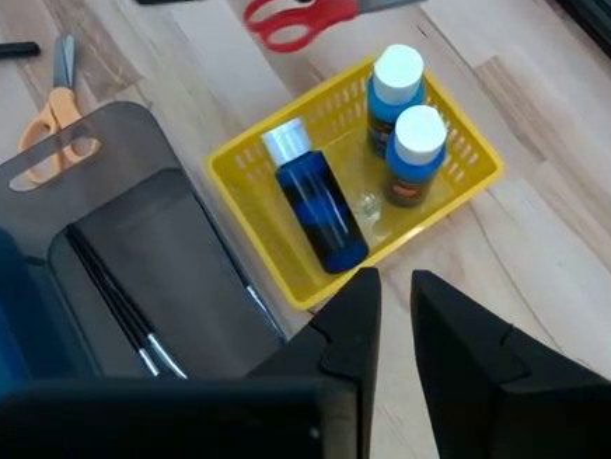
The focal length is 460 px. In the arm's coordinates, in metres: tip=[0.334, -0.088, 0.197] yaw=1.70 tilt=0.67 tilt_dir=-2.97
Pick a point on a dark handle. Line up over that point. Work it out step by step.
Dark handle: pixel (6, 51)
Where the gripper would land: (378, 329)
Gap right in the picture ~ -0.299 m
Gap up in the picture ~ 0.216 m
Picture right, in the arm's axes = (cos(yaw), sin(yaw)) = (cos(1.70), sin(1.70)) = (-0.129, 0.992)
Picture up, in the arm's axes = (-sin(yaw), cos(yaw)) = (-0.992, -0.129)
Move = gap right * picture right + gap up * picture up = -0.299 * (-0.129, 0.992) + 0.216 * (-0.992, -0.129) = (-0.176, -0.324) m
New position = tip + move = (0.334, -0.088) + (-0.176, -0.324) = (0.158, -0.412) m
Distance to move = sqrt((-0.176)**2 + (-0.324)**2) = 0.369 m
Already lined up (within 0.02 m)? 0.369 >= 0.02, so no
